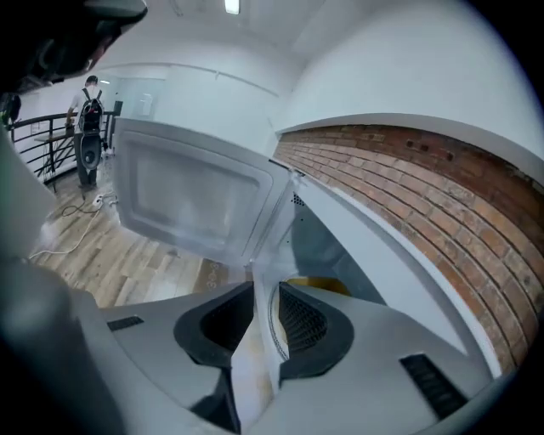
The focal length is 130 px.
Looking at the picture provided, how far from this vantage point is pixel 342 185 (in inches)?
27.40

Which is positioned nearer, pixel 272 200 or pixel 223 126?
pixel 272 200

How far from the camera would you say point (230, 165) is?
0.174 meters

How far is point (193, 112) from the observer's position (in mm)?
1771

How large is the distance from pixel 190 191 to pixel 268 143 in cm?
255.5

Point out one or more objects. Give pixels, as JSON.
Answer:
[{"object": "yellow container", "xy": [319, 286]}]

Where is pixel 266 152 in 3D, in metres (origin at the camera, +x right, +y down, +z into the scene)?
(-0.076, -1.302, 2.405)

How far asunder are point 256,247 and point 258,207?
92 mm

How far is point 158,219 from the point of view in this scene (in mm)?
218

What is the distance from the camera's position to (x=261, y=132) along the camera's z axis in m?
2.194

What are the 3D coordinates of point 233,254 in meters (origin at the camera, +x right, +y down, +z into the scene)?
(-0.080, 0.080, 0.267)

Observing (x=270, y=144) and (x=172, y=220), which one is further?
(x=270, y=144)

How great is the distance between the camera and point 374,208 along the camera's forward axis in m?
0.491

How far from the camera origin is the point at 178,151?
0.516 ft

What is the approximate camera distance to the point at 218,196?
20.2 centimetres

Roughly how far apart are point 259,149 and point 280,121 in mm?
667

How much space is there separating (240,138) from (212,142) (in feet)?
8.306

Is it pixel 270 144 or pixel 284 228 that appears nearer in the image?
pixel 284 228
